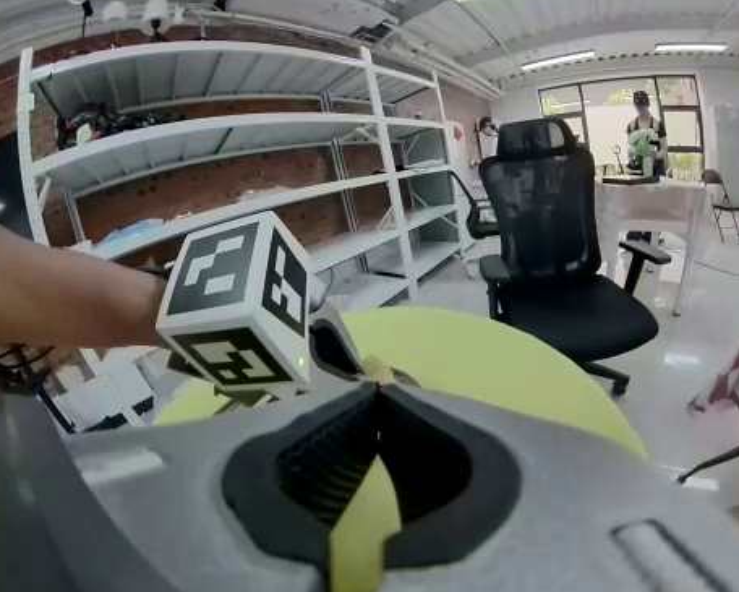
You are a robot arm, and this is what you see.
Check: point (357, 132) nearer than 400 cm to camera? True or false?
true

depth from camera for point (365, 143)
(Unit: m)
2.186 m

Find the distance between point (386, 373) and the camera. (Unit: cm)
26.0 cm

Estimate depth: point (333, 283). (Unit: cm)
221.9 cm

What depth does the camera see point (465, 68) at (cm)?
260.6 cm

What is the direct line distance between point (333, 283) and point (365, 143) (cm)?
144.0 cm

